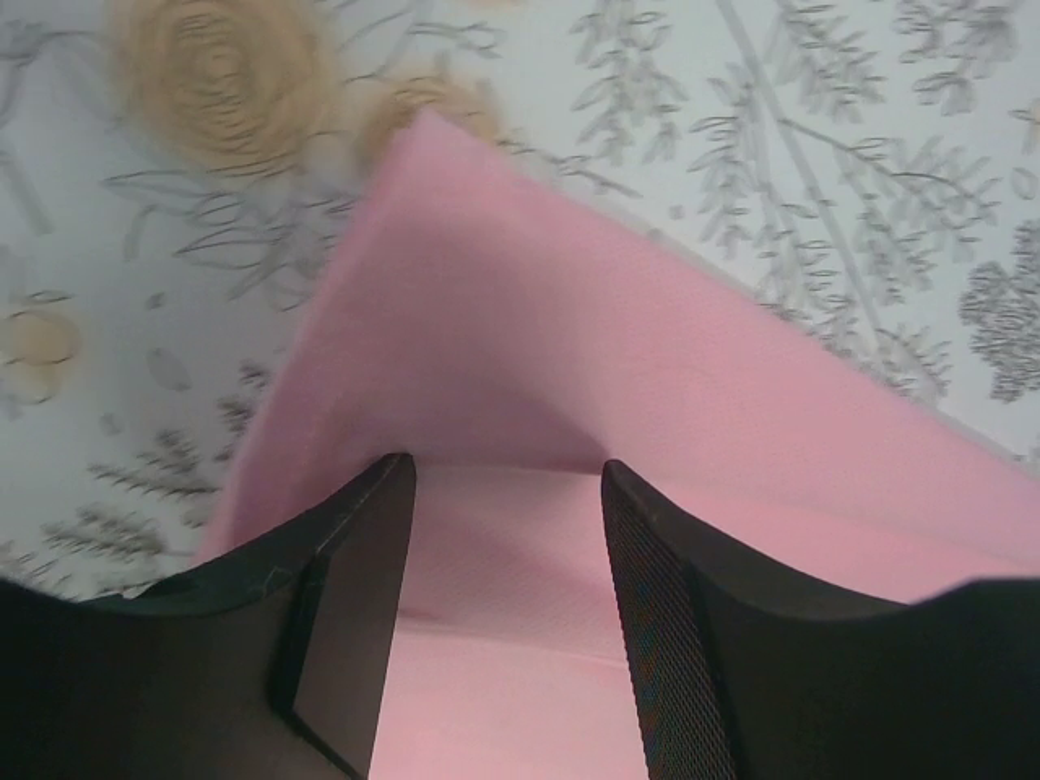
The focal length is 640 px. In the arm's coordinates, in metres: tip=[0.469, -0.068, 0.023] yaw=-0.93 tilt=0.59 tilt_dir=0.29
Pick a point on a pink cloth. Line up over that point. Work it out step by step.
Pink cloth: at (496, 333)
Spot straight below the gripper: (495, 461)
Error right in the image ≈ 0.000 m
Error up in the image ≈ 0.032 m
Image right, in the arm's axes = (cos(yaw), sin(yaw)) = (cos(-0.93), sin(-0.93)) = (0.598, -0.802)
Image up, in the arm's axes = (-sin(yaw), cos(yaw)) = (0.802, 0.598)
Move = error right × image right + error up × image up = 0.000 × (0.598, -0.802) + 0.032 × (0.802, 0.598) = (0.026, 0.019) m
Goal = tip + move = (0.469, -0.068) + (0.026, 0.019) = (0.495, -0.049) m
Length of the move = √(0.026² + 0.019²) = 0.032 m
Already lined up (within 0.02 m)? 0.032 ≥ 0.02, so no
